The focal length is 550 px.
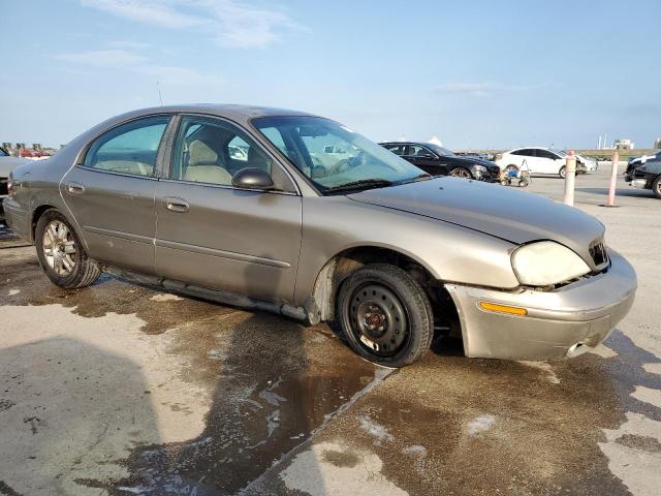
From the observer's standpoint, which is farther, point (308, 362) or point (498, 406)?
point (308, 362)

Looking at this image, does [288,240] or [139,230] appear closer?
[288,240]

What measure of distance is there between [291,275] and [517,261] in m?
1.35

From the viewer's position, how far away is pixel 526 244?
9.34 feet

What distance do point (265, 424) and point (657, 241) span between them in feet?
21.8

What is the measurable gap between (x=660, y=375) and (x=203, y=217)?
298cm

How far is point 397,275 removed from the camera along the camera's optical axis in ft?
10.2

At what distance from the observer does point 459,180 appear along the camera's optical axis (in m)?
4.11

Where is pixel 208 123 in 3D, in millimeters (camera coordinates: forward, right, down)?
(3922, -879, -894)

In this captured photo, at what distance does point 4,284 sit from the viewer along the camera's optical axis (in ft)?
16.8

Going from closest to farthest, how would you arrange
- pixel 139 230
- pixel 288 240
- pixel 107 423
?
1. pixel 107 423
2. pixel 288 240
3. pixel 139 230

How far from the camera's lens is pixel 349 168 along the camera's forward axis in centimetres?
378

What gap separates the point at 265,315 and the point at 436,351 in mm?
1358

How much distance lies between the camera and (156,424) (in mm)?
2639

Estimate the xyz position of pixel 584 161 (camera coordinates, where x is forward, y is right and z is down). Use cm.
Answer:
(2945, 1368, -465)

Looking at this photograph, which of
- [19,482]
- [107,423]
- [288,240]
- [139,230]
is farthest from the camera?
[139,230]

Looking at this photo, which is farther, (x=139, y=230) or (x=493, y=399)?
(x=139, y=230)

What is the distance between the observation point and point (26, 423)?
2.64 meters

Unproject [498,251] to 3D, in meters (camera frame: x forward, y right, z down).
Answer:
(2.78, 0.86, 0.02)

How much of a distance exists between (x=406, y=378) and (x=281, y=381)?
721 millimetres

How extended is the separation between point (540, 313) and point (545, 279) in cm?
19

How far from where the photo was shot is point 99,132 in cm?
454

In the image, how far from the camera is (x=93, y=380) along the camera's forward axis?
3.11 metres
